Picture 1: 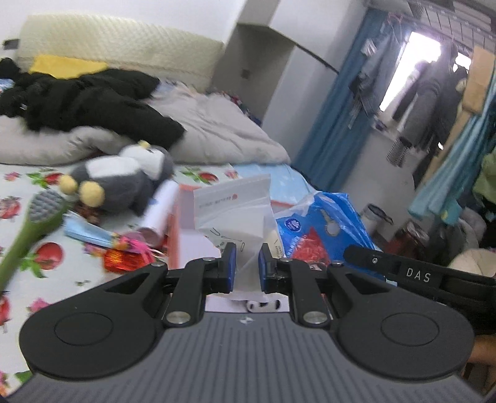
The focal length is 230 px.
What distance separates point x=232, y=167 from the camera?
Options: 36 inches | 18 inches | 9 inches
36 inches
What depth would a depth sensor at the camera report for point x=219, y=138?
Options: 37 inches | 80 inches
37 inches
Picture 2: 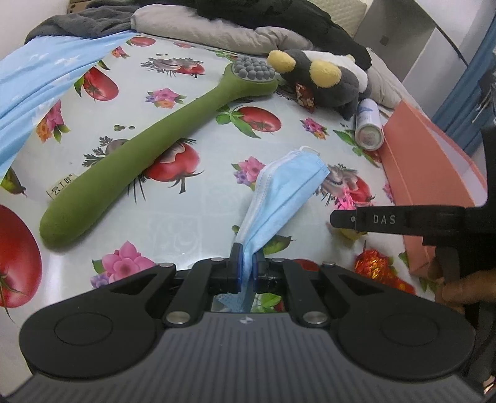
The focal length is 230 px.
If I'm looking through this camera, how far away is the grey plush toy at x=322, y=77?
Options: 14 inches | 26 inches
14 inches
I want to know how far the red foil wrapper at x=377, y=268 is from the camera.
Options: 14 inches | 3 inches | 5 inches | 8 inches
8 inches
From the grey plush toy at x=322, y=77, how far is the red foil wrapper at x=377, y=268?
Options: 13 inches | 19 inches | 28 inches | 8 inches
13 inches
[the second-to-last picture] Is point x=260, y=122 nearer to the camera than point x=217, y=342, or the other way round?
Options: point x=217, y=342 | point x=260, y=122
point x=217, y=342
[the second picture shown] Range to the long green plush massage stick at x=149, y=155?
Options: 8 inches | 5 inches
8 inches
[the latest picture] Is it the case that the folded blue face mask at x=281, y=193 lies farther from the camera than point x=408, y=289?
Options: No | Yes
No
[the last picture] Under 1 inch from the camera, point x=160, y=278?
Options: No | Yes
No
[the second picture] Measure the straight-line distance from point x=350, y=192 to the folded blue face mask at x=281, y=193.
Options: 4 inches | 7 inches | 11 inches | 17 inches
7 inches
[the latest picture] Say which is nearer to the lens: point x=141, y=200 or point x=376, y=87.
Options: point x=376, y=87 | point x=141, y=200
point x=141, y=200
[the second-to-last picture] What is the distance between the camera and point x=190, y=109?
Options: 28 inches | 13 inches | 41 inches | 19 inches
41 inches
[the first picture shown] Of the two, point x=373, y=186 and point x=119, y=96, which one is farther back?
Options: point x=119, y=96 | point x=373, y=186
point x=373, y=186
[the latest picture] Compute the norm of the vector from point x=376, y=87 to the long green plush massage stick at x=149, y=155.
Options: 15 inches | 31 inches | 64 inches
31 inches
